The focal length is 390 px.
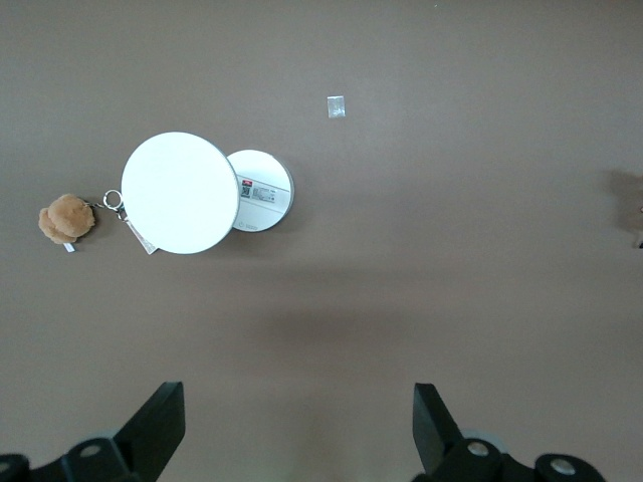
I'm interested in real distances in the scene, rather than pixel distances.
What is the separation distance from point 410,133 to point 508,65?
0.164m

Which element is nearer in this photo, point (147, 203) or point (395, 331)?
point (147, 203)

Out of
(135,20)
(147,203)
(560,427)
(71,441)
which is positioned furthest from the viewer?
(71,441)

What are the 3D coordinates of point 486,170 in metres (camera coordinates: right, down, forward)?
(0.239, -0.111, 0.573)

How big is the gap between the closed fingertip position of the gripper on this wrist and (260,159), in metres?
0.433

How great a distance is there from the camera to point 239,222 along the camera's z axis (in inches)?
22.57

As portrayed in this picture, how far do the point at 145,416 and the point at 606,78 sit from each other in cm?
68.5

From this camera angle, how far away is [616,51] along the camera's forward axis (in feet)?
1.765

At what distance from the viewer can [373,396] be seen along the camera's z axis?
640 millimetres

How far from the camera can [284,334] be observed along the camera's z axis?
2.063 ft

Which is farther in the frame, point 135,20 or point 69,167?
point 69,167

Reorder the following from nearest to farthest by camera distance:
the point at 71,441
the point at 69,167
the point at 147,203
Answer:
the point at 147,203, the point at 69,167, the point at 71,441

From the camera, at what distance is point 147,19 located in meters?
0.555

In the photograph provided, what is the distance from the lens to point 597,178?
1.865 ft

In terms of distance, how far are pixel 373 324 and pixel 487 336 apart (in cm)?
18.3

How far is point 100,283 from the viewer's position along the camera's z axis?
0.627 metres

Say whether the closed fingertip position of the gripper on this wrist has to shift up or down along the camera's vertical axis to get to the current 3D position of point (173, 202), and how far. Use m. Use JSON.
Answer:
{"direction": "up", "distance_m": 0.104}

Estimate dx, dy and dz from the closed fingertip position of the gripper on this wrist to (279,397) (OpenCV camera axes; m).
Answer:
(-0.065, 0.191, 0.484)

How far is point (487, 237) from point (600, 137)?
0.695 ft

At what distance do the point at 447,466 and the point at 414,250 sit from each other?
513mm

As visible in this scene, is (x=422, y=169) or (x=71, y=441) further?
(x=71, y=441)

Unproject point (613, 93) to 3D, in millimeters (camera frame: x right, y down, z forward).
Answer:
(410, -215, 548)

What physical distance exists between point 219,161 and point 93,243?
14.68 inches

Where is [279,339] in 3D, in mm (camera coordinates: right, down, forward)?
(-73, 153, 631)

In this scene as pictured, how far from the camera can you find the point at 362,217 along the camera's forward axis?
0.592m

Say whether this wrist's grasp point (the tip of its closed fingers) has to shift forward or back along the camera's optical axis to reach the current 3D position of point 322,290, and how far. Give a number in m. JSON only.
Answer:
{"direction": "forward", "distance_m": 0.450}

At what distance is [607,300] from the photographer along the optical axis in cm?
59.9
